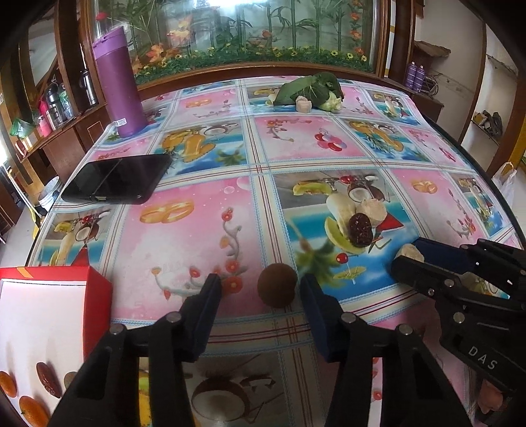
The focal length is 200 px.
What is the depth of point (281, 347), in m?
0.102
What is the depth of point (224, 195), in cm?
17.7
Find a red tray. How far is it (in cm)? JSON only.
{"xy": [95, 289], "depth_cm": 9.9}
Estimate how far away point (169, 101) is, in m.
0.357
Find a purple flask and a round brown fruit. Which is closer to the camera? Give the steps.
Purple flask: pixel (119, 87), depth ~ 21.9 cm
Round brown fruit: pixel (277, 289), depth ~ 11.6 cm
Compare the depths: 11.6 < 21.9
Closer to the camera: round brown fruit
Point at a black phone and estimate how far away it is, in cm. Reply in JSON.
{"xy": [115, 179], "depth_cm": 18.9}
